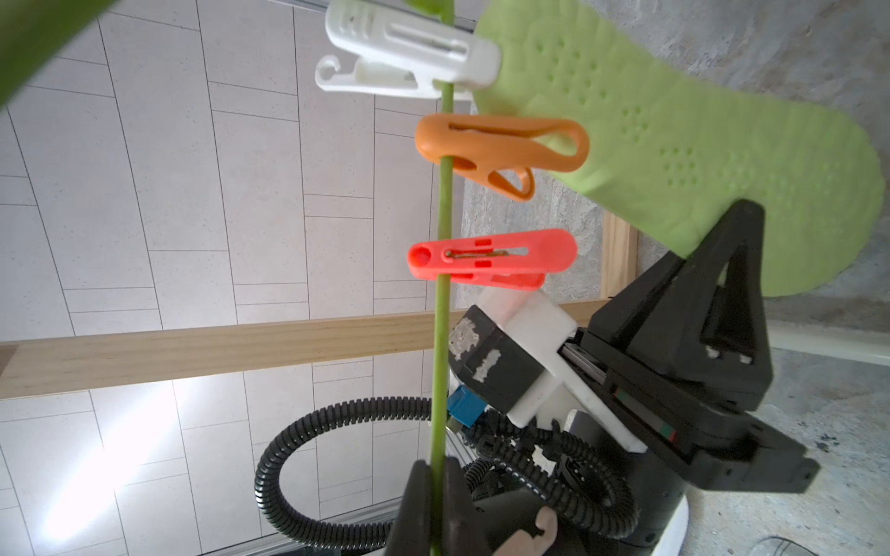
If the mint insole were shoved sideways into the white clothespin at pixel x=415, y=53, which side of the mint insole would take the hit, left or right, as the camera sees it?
left
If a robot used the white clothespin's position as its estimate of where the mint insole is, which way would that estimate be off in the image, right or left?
left
